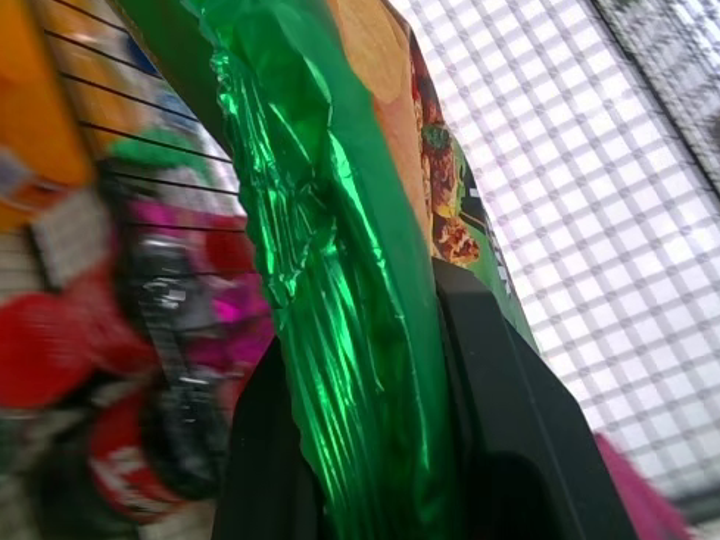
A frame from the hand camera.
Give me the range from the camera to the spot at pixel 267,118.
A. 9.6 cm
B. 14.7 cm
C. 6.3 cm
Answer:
C
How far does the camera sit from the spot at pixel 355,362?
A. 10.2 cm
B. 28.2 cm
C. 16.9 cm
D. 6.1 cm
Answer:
D
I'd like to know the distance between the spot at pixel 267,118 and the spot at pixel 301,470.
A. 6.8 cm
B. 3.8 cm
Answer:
B
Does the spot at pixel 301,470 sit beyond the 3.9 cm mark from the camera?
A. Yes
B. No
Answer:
A
